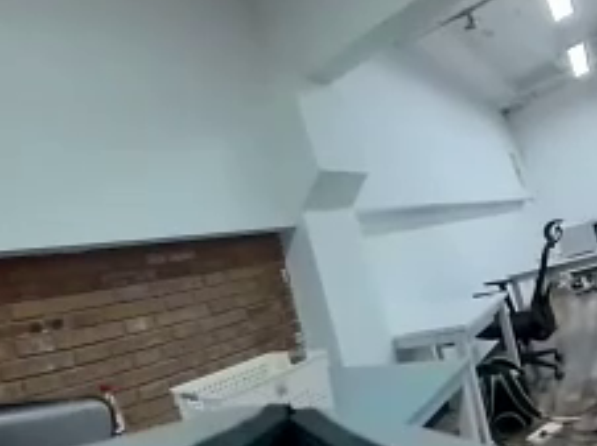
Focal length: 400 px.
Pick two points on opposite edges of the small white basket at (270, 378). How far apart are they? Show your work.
True size ≈ 38.4 cm
Edges: (172, 390), (327, 379)
Apparent size = √((327 - 172)² + (390 - 379)²) = 155 px
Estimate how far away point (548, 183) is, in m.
5.18
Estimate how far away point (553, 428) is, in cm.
176.7
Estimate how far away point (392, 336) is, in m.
2.00
